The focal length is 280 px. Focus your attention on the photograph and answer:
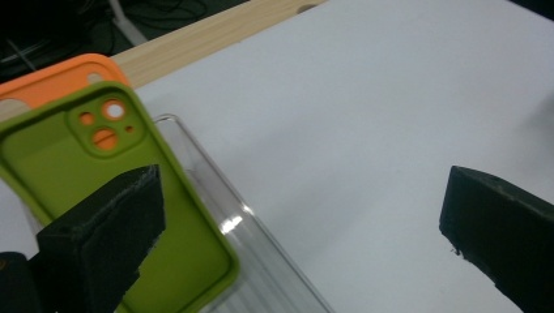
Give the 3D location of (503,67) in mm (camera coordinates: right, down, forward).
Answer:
(285, -113, 353)

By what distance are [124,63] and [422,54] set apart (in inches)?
14.96

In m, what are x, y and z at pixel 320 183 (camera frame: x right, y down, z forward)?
(0.039, 0.024, 0.256)

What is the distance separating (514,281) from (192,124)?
0.874ft

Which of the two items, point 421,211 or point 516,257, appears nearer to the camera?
point 516,257

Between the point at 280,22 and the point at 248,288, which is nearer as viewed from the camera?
the point at 248,288

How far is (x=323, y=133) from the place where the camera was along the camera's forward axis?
28.6 cm

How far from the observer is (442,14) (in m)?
0.406

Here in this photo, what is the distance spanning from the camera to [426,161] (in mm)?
274

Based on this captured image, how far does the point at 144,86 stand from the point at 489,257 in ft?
1.068

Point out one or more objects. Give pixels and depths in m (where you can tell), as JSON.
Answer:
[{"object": "clear tray", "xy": [260, 261]}, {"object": "orange case", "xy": [59, 78], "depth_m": 0.158}]

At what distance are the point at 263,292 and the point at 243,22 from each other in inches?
14.30

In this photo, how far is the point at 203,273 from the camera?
190 millimetres

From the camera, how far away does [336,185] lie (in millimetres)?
256

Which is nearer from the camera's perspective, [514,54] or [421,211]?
[421,211]

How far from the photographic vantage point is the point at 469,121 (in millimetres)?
303

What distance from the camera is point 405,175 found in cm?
26.4

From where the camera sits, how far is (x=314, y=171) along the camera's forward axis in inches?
10.34
